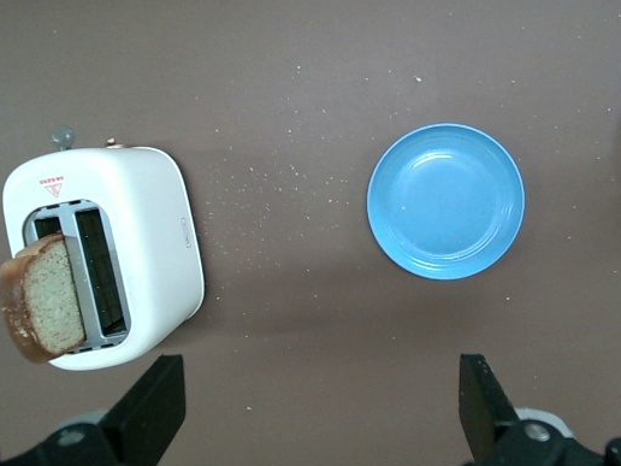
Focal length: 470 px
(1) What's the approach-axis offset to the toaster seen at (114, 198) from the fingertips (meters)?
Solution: 0.291
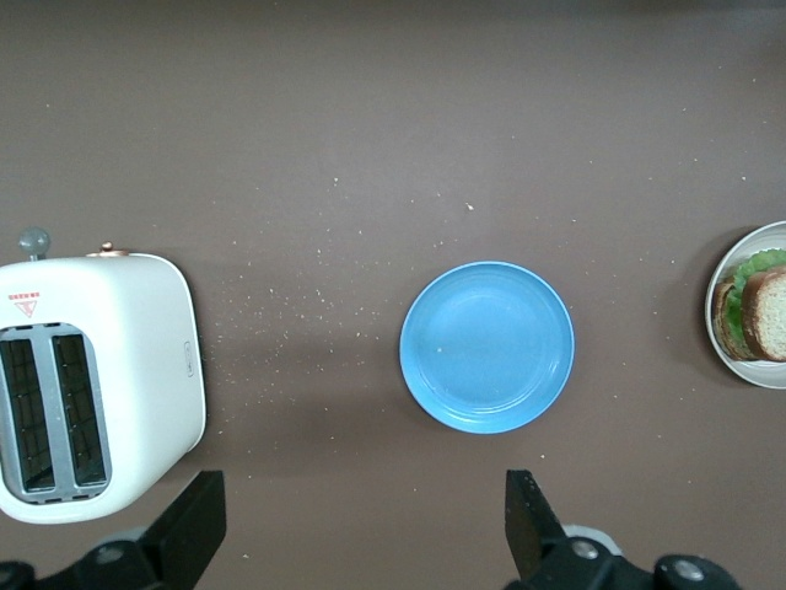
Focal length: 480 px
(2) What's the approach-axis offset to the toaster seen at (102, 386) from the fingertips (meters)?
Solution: 0.217
